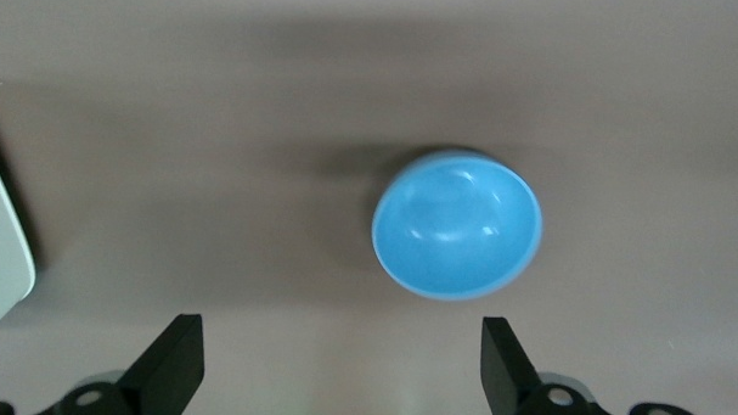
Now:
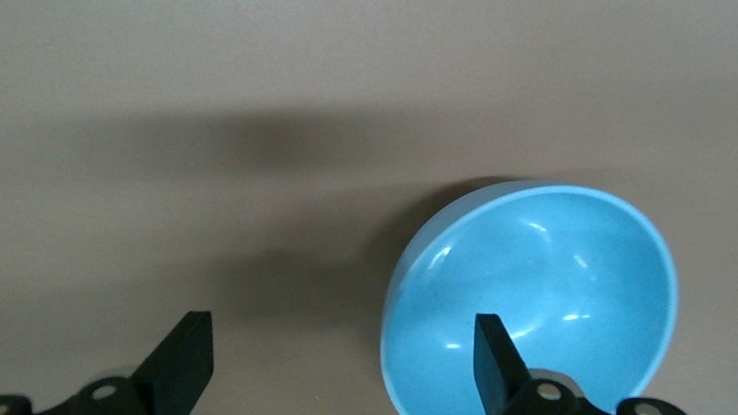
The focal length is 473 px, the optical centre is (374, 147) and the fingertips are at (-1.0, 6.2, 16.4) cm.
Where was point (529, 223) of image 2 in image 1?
[466, 174]
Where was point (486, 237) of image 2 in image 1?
[440, 180]
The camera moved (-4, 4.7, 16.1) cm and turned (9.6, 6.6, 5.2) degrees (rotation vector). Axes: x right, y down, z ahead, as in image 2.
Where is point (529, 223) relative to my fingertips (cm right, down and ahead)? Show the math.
Match in image 1: (466, 174)
Lens distortion: small
With the camera's turn undone = (466, 174) rotated by (-9.6, -6.6, -5.2) degrees = (418, 248)
Disparity in x = 418 - 529 = -111 px
Pixels from centre = 418 - 374 = 44 px
Depth = (focal length * move right - pixels from centre * move ahead) / disparity = (473 * (-4) - 44 * 16.1) / (-111) = (-1892 - 708.4) / (-111) = -2600.4 / (-111) = 23.4 cm
Right of the camera = (x - centre x) * depth / focal length = (529 - 374) * 23.4 / 473 = 7.7 cm
Down from the camera = (y - centre y) * depth / focal length = (223 - 147) * 23.4 / 473 = 3.8 cm
From the fingertips = (right, down, depth) - fingertips = (7.7, 3.8, 23.4) - (-1.0, 6.2, 16.4) = (8.7, -2.4, 7.0) cm
Would the fingertips close on that exact spot? no
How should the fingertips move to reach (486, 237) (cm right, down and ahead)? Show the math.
Match in image 1: (440, 180)
Lens distortion: small
With the camera's turn undone = (440, 180) rotated by (-9.6, -6.6, -5.2) degrees = (392, 257)
Disparity in x = 392 - 486 = -94 px
Pixels from centre = 392 - 374 = 18 px
Depth = (focal length * move right - pixels from centre * move ahead) / disparity = (473 * (-4) - 18 * 16.1) / (-94) = (-1892 - 289.8) / (-94) = -2181.8 / (-94) = 23.2 cm
Right of the camera = (x - centre x) * depth / focal length = (486 - 374) * 23.2 / 473 = 5.5 cm
Down from the camera = (y - centre y) * depth / focal length = (237 - 147) * 23.2 / 473 = 4.4 cm
From the fingertips = (right, down, depth) - fingertips = (5.5, 4.4, 23.2) - (-1.0, 6.2, 16.4) = (6.5, -1.8, 6.8) cm
Would the fingertips close on that exact spot? no
